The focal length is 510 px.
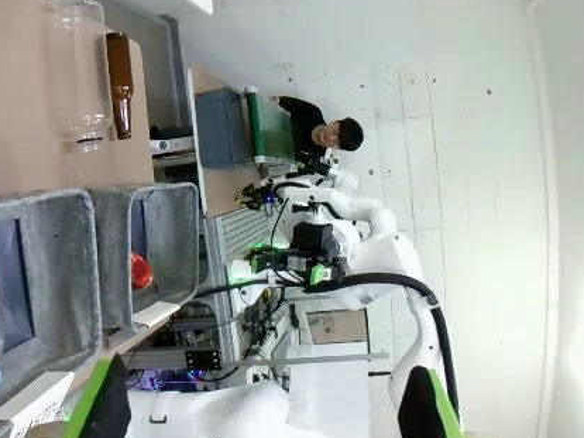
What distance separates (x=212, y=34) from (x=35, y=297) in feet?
9.559

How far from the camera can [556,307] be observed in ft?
9.706

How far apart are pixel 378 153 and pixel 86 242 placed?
8.743 feet

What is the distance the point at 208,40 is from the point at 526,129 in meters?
2.097

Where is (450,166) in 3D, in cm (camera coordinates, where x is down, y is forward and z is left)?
(-32.8, 302.7, -97.2)

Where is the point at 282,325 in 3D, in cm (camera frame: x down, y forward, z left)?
(51.9, 246.7, 4.0)

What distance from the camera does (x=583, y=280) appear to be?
2.609 metres

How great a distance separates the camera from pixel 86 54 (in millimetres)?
804

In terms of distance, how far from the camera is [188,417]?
2.813ft

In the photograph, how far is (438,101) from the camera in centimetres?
299.2

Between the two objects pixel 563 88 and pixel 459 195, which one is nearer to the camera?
pixel 563 88

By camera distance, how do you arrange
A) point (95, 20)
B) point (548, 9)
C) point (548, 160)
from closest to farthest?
point (95, 20), point (548, 9), point (548, 160)

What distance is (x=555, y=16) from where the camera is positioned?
97.64 inches

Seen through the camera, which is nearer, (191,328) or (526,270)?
(191,328)

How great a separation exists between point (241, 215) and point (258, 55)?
1395 millimetres

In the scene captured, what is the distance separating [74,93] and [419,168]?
8.446 feet

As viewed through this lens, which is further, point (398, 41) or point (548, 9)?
point (398, 41)

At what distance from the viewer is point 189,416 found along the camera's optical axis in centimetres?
85.8

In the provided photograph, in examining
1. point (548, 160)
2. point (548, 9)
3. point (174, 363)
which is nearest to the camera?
point (174, 363)

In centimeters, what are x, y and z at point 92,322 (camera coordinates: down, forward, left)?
(13.4, 61.9, 25.7)

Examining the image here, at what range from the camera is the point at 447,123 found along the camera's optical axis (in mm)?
2997

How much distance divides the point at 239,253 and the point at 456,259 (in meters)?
1.592

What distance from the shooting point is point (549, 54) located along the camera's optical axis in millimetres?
2656
